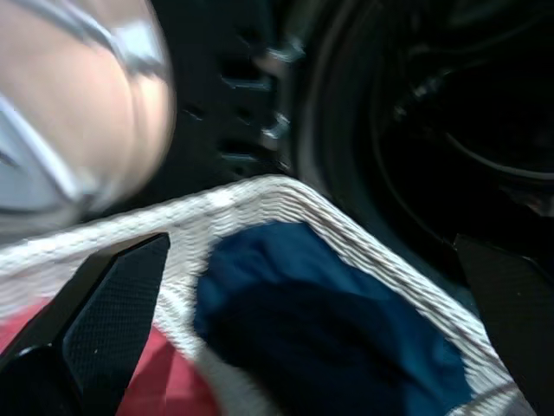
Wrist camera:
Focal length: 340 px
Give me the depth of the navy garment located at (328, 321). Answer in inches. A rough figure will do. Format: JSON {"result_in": 8}
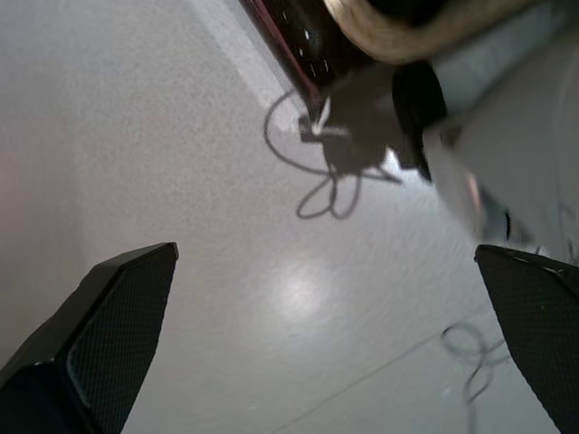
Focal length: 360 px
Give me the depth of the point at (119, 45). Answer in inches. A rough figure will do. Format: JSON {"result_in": 24}
